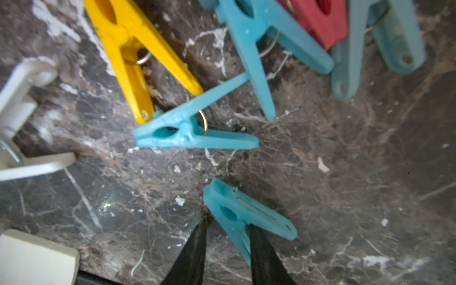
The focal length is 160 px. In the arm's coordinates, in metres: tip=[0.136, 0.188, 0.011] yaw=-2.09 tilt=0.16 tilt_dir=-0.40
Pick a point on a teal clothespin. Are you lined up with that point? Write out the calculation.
Teal clothespin: pixel (247, 217)
Going straight down, the gripper lands at: (228, 232)
Gap right in the image ≈ 0.010 m
Gap up in the image ≈ 0.018 m
Image right, in the arm's axes = (cos(yaw), sin(yaw)) = (cos(-2.09), sin(-2.09)) = (-0.496, -0.868)
Image up, in the arm's axes = (-sin(yaw), cos(yaw)) = (0.868, -0.496)
Move = gap right × image right + gap up × image up = 0.010 × (-0.496, -0.868) + 0.018 × (0.868, -0.496) = (0.011, -0.018) m
New position = tip + move = (0.136, 0.188) + (0.011, -0.018) = (0.147, 0.170) m
Distance to move = √(0.011² + (-0.018)²) = 0.021 m
Lined up (within 0.02 m)? 0.021 ≥ 0.02, so no
